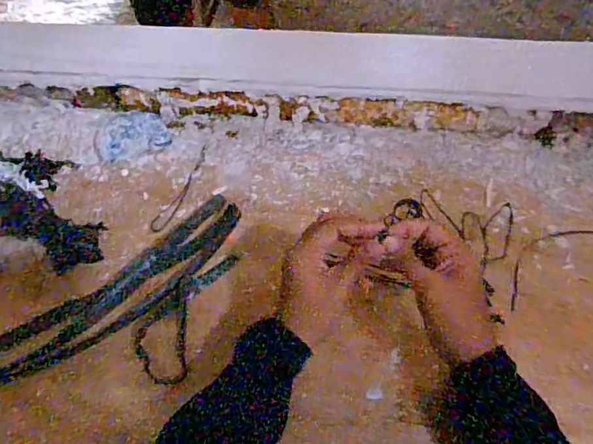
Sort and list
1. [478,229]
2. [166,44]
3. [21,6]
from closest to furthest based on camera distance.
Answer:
[478,229], [166,44], [21,6]

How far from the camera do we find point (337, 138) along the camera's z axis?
2.046ft

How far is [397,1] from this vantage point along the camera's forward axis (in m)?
1.359

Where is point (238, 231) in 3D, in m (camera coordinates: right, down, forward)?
(-0.065, 0.011, 0.544)

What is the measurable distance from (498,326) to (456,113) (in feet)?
0.893

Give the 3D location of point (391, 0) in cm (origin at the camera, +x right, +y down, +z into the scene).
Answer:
(26.8, -62.7, 136.8)

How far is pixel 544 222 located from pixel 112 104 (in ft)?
1.847

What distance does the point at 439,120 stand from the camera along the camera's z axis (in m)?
0.608

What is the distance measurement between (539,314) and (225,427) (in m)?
0.322

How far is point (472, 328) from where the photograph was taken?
17.27 inches

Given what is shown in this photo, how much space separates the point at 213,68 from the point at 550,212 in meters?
0.438

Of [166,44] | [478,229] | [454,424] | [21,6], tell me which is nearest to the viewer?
[454,424]

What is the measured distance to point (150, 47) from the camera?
23.49 inches

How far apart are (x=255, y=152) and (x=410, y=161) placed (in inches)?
7.75

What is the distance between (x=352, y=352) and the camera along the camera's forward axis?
0.449 meters

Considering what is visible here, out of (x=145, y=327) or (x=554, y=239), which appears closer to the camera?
(x=145, y=327)

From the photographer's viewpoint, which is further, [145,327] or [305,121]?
[305,121]

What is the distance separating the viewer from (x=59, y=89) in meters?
0.637

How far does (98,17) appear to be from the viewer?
2.152m

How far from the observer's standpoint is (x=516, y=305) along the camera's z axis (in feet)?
1.586

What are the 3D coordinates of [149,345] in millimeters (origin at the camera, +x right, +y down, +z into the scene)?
(-140, 118, 460)

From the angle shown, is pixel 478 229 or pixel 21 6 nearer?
pixel 478 229

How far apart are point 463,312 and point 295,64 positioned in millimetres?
352
